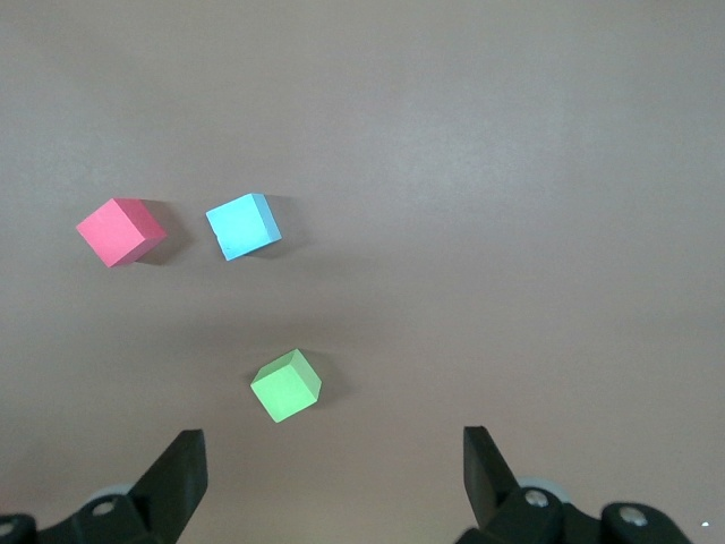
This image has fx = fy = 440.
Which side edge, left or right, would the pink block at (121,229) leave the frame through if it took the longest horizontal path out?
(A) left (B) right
B
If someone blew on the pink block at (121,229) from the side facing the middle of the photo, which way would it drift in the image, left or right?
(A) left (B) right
A
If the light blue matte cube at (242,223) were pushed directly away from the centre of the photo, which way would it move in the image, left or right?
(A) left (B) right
A
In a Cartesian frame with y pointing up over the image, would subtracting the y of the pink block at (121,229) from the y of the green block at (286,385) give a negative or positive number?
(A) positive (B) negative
B
